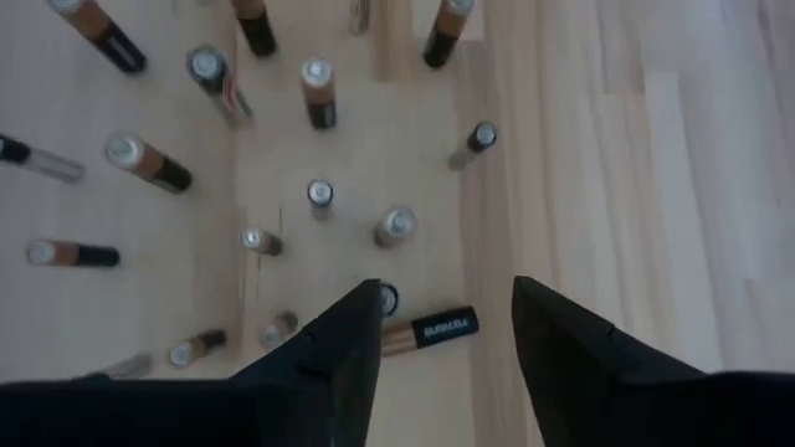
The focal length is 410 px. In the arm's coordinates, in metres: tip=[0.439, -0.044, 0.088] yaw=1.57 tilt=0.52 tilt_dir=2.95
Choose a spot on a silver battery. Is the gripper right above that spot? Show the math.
Silver battery: at (395, 227)
Where the gripper would land: (400, 292)
Offset right in the picture ≈ -0.008 m
Offset up in the picture ≈ 0.025 m
Picture right, in the arm's axes = (cos(yaw), sin(yaw)) = (cos(1.57), sin(1.57)) = (0.001, 1.000)
Picture up, in the arm's axes = (-sin(yaw), cos(yaw)) = (-1.000, 0.001)
Move = offset right × picture right + offset up × picture up = -0.008 × (0.001, 1.000) + 0.025 × (-1.000, 0.001) = (-0.025, -0.008) m
Target = tip + move = (0.439, -0.044) + (-0.025, -0.008) = (0.414, -0.052) m
Distance to move = √((-0.025)² + (-0.008)²) = 0.026 m
Lined up (within 0.02 m)? 0.026 ≥ 0.02, so no
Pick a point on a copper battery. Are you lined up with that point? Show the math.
Copper battery: at (51, 253)
Where the gripper would land: (400, 292)
Offset right in the picture ≈ -0.132 m
Offset up in the picture ≈ 0.013 m
Picture right, in the arm's axes = (cos(yaw), sin(yaw)) = (cos(1.57), sin(1.57)) = (0.001, 1.000)
Picture up, in the arm's axes = (-sin(yaw), cos(yaw)) = (-1.000, 0.001)
Move = offset right × picture right + offset up × picture up = -0.132 × (0.001, 1.000) + 0.013 × (-1.000, 0.001) = (-0.013, -0.132) m
Target = tip + move = (0.439, -0.044) + (-0.013, -0.132) = (0.426, -0.176) m
Distance to move = √((-0.013)² + (-0.132)²) = 0.133 m
Lined up (within 0.02 m)? 0.133 ≥ 0.02, so no
